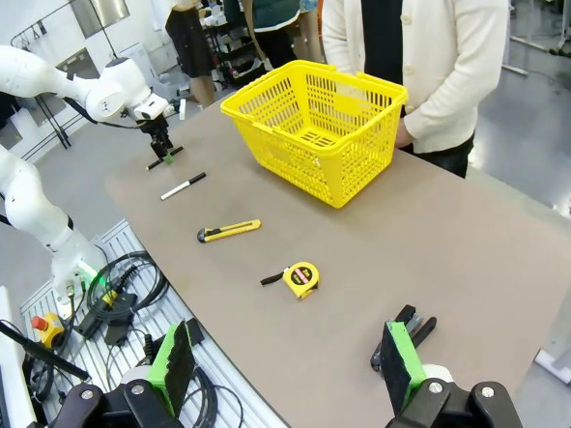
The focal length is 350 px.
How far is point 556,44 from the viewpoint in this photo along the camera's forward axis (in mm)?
2836

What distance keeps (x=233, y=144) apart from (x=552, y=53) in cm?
390.0

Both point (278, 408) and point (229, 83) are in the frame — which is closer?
point (278, 408)

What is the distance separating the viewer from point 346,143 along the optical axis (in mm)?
572

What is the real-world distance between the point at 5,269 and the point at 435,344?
3223mm

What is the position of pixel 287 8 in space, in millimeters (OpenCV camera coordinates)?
(14, -1236, 1854)

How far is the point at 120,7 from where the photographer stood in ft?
10.567

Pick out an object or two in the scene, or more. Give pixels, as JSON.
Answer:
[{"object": "rail", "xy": [177, 302]}]

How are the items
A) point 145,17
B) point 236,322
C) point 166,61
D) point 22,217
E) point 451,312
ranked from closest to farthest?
point 451,312 < point 236,322 < point 22,217 < point 145,17 < point 166,61

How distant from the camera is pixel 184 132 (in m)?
1.113

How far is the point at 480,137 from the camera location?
6.941ft

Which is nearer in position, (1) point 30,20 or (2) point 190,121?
(2) point 190,121

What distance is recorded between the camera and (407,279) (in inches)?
22.80

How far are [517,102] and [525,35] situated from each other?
180.1cm

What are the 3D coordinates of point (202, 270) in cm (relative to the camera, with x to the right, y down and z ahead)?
(-17.0, 11.5, 69.8)

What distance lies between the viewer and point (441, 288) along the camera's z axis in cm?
55.1

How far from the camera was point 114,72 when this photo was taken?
77.6 centimetres

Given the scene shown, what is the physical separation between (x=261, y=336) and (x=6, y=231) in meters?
3.454
